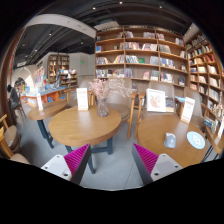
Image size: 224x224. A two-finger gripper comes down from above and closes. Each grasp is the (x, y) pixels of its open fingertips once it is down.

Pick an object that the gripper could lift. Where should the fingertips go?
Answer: [[163, 139], [176, 141]]

